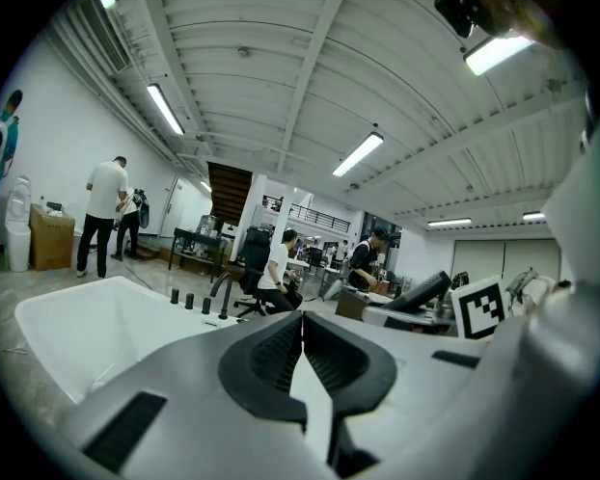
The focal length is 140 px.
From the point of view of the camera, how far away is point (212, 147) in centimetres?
276.6

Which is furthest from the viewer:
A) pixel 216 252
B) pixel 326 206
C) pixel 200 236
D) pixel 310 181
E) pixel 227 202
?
pixel 326 206

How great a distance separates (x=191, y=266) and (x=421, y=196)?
18.444 ft

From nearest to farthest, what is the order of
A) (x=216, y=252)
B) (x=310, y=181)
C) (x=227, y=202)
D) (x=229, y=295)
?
(x=229, y=295) < (x=216, y=252) < (x=310, y=181) < (x=227, y=202)

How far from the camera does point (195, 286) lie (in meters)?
2.18

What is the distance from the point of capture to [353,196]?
153.93 inches

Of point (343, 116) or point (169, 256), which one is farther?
point (169, 256)

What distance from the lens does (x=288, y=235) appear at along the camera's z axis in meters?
2.00

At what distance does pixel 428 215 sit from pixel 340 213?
401.9cm

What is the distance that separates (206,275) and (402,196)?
5053 mm

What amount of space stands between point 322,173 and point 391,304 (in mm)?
3538

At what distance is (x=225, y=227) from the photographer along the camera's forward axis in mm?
3933

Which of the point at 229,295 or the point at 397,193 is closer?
the point at 229,295

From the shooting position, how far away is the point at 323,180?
3674mm

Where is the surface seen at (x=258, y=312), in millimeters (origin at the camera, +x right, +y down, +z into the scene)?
(-628, 1093, 2012)

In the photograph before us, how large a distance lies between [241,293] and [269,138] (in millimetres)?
3007

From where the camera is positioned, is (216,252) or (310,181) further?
(310,181)

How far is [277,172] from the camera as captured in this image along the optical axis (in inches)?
130.10

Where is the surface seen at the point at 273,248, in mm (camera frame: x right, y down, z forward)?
(-610, 189, 3317)

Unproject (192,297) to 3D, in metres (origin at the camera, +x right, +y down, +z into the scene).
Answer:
(-0.609, 0.326, 0.688)

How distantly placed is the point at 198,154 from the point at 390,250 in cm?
846.3

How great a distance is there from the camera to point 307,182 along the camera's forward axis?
3.57 meters

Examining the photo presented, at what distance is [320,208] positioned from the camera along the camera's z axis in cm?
658.3
